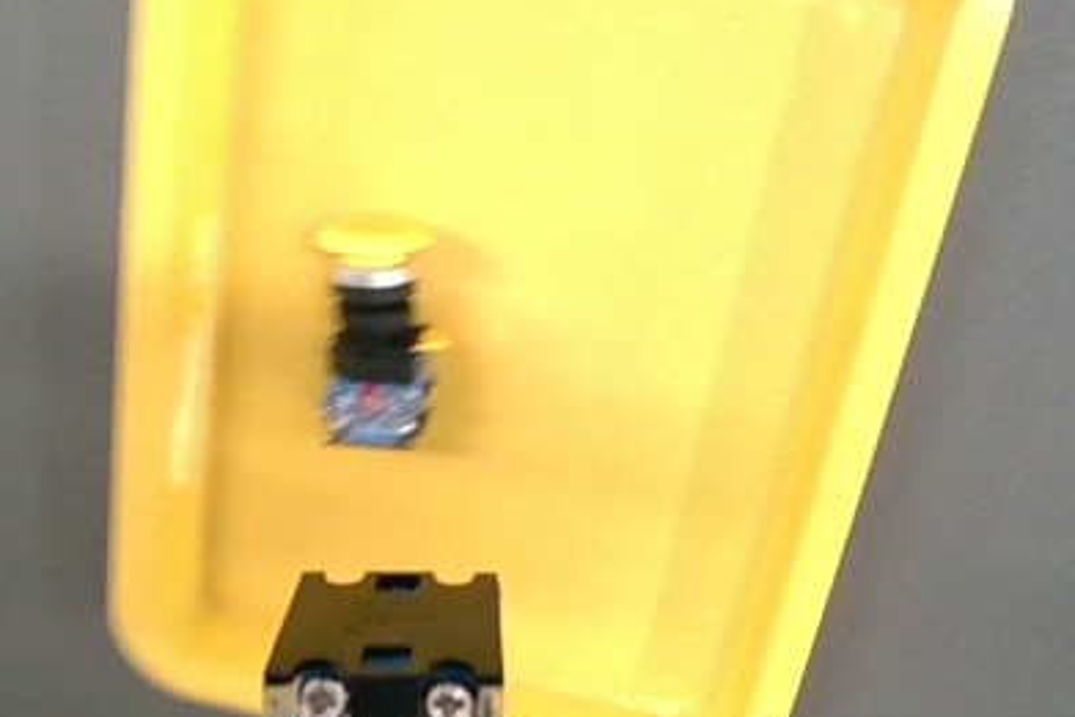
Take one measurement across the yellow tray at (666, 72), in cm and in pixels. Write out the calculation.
Actual size ≈ 26.7 cm
Opposite edges: (125, 230), (901, 352)
Size in pixels = √((901 − 125)² + (352 − 230)²) = 786 px
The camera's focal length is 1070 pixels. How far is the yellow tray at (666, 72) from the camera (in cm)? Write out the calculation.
Distance = focal length × actual size ÷ size in pixels = 1070 × 26.7 ÷ 786 = 36.3 cm
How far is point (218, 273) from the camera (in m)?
0.399
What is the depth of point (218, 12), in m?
0.360
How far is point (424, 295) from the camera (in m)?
0.392
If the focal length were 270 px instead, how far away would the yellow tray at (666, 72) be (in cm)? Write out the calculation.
Distance = focal length × actual size ÷ size in pixels = 270 × 26.7 ÷ 786 = 9.2 cm
